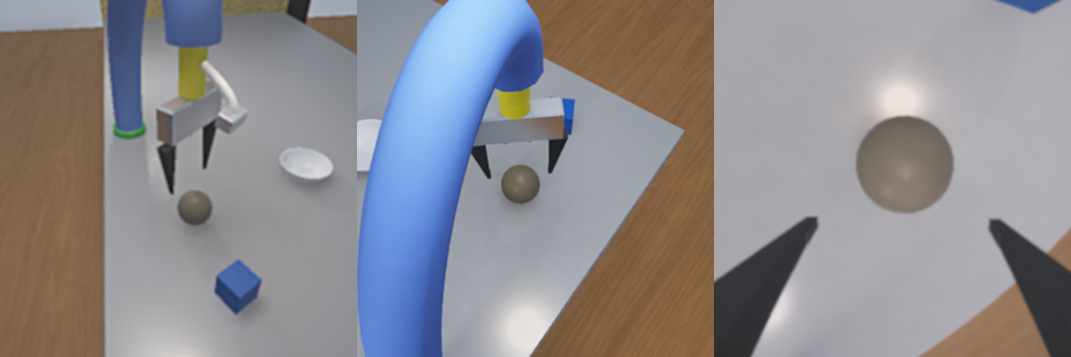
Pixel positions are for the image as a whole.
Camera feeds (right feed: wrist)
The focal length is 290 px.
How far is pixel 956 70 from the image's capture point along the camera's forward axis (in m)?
0.21

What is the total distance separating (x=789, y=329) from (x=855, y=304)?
9.5cm

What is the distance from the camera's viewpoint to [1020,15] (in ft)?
0.64

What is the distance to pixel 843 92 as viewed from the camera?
0.718ft

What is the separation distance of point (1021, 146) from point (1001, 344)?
5.055ft

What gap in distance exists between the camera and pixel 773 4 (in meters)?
0.20

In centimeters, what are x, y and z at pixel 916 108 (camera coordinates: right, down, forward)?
(1.8, -5.3, 22.1)

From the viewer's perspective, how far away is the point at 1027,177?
0.24 m

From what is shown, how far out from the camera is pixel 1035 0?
6.57 inches

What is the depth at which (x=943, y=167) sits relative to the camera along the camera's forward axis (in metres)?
0.17

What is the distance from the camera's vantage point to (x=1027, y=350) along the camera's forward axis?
1381 mm

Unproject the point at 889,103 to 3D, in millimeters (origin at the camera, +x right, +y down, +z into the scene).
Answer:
(-3, -58, 221)
